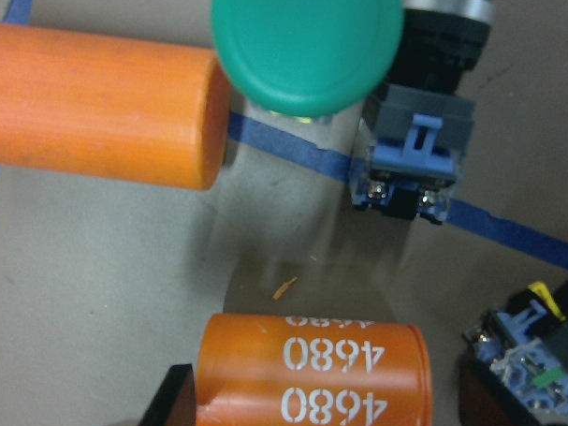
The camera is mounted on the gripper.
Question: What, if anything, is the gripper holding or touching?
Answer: An orange object with white numbers is between the fingers; contact isn't clear

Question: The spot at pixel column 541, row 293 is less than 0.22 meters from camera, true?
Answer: Yes.

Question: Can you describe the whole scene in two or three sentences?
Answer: Two orange cylinders lie on a grey surface, one plain and one printed with white numbers. A round green cap and some blue and black switch-like parts are nearby. A strip of blue tape runs across the surface.

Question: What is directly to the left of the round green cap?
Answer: A plain orange cylinder

